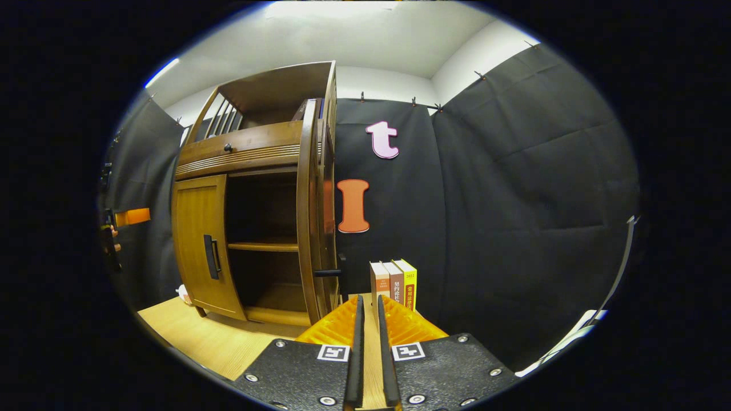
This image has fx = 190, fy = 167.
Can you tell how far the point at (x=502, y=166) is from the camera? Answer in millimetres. 709 mm
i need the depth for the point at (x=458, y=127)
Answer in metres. 1.026 m
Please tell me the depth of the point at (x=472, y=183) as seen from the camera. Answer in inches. 37.2 in
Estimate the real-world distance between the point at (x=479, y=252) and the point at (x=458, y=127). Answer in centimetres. 92.6 cm
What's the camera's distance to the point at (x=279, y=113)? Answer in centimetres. 88.2 cm
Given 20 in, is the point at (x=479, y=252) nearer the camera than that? No
